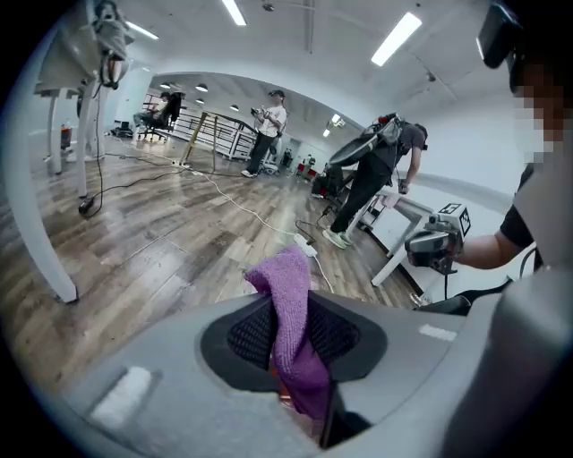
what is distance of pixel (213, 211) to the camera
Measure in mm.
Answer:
889 mm.
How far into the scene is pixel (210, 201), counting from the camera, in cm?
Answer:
98 cm.
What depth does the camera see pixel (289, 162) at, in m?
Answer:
4.51 m.
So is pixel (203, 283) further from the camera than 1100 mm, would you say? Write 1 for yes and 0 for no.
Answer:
0
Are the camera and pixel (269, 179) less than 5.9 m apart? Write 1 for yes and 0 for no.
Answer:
1
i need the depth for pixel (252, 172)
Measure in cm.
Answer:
229 cm.
